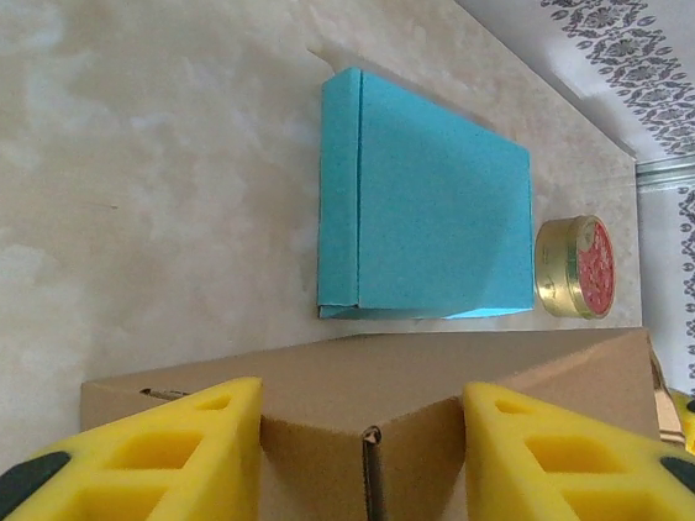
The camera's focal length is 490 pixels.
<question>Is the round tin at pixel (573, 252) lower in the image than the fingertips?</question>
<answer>no</answer>
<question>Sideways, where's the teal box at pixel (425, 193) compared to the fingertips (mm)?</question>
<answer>right: 38</answer>
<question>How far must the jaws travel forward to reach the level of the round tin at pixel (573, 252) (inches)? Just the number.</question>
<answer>12.1</answer>
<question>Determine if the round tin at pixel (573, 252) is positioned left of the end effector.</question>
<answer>no</answer>
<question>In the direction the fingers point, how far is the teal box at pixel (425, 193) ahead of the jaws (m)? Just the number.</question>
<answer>0.202</answer>
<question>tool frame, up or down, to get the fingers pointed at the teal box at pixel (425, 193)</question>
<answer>down</answer>
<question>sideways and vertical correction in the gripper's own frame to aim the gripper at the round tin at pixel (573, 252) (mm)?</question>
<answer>right: 187 and down: 135</answer>
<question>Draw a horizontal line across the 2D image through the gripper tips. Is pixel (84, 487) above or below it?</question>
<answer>below</answer>
